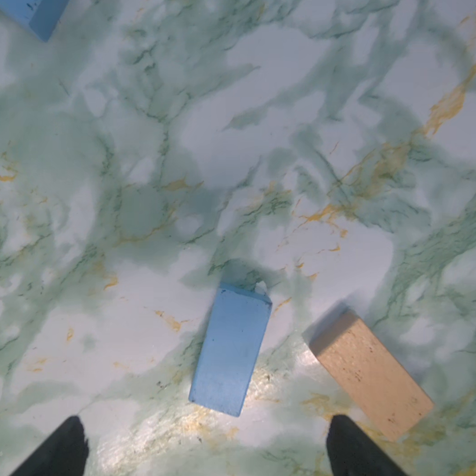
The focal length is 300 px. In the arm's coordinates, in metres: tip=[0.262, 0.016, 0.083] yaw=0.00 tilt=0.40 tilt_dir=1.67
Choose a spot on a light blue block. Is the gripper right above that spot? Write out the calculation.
Light blue block: pixel (241, 308)
Going straight down, the gripper lands at: (205, 357)
Offset right in the picture ≈ 0.017 m
Offset up in the picture ≈ 0.024 m
Picture right, in the arm's axes = (cos(yaw), sin(yaw)) = (cos(0.00), sin(0.00)) = (1.000, 0.000)
Picture up, in the arm's axes = (-sin(yaw), cos(yaw)) = (0.000, 1.000)
Move = offset right · picture right + offset up · picture up = 0.017 · (1.000, 0.000) + 0.024 · (0.000, 1.000) = (0.017, 0.024) m
New position = tip + move = (0.262, 0.016) + (0.017, 0.024) = (0.279, 0.040) m
Length of the move = √(0.017² + 0.024²) = 0.029 m
Lined up (within 0.02 m)? 0.029 ≥ 0.02, so no
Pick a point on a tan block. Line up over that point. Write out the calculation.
Tan block: pixel (349, 350)
Going straight down, the gripper lands at: (205, 357)
Offset right in the picture ≈ 0.072 m
Offset up in the picture ≈ 0.005 m
Picture right, in the arm's axes = (cos(yaw), sin(yaw)) = (cos(0.00), sin(0.00)) = (1.000, 0.000)
Picture up, in the arm's axes = (-sin(yaw), cos(yaw)) = (0.000, 1.000)
Move = offset right · picture right + offset up · picture up = 0.072 · (1.000, 0.000) + 0.005 · (0.000, 1.000) = (0.072, 0.005) m
New position = tip + move = (0.262, 0.016) + (0.072, 0.005) = (0.334, 0.021) m
Length of the move = √(0.072² + 0.005²) = 0.072 m
Lined up already (within 0.02 m)? 0.072 ≥ 0.02, so no
